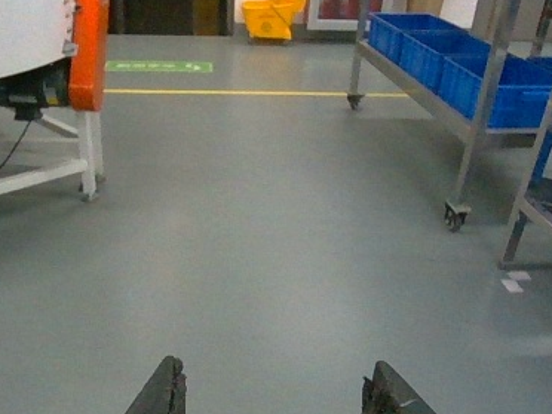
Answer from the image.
Judging from the image, how far is the spot at pixel x=85, y=189 from the steel shelf @ x=487, y=92, in metres?
Answer: 1.53 m
Which is further into the scene, the spot at pixel x=531, y=211 or the spot at pixel x=85, y=189?
Answer: the spot at pixel x=85, y=189
Tell me the distance from the camera to the spot at pixel x=536, y=175. Report lengths in metres.
Answer: 2.00 m
Length of the straight line joining the spot at pixel x=432, y=73 and the spot at pixel x=536, y=175, in metres?
Answer: 0.82 m
The steel shelf @ x=487, y=92 — depth, in metres?
Answer: 2.14 m
Let me know the depth of the spot at pixel x=432, y=73. Report lengths in metres.
Answer: 2.65 m
Tell me how far into the scene the spot at pixel x=51, y=15 sits, measured from the camera. Report lengths in metres.
Answer: 1.87 m
need distance the spot at pixel x=531, y=211 to the spot at pixel x=51, y=15
Report lengths in metres.
Answer: 1.65 m
